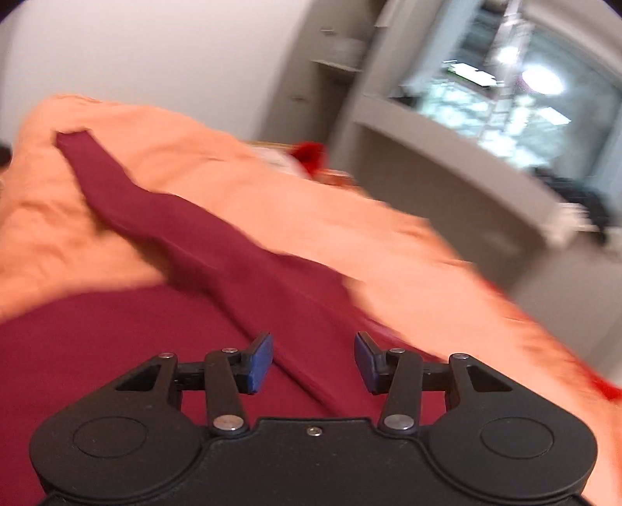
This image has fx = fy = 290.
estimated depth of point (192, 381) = 0.085 m
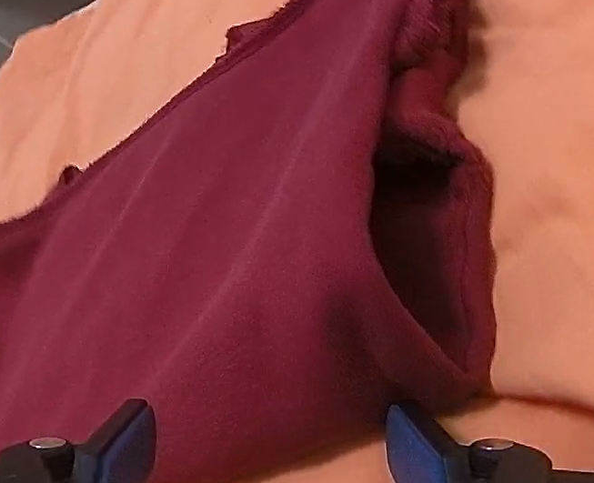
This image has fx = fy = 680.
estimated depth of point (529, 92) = 0.193 m
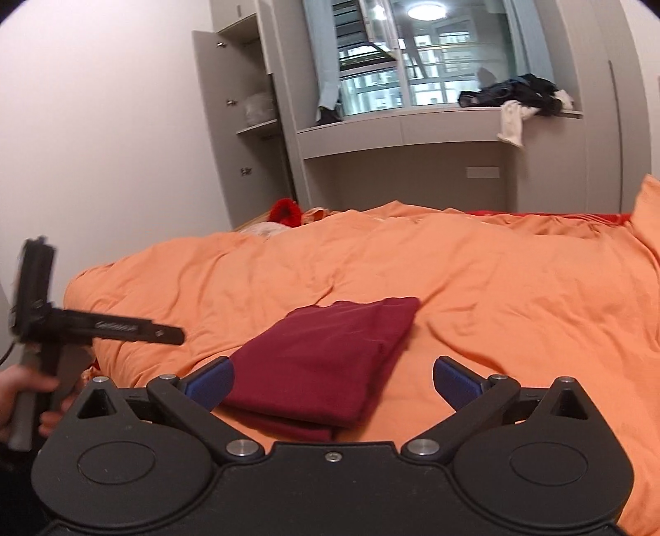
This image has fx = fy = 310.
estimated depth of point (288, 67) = 1.665 m
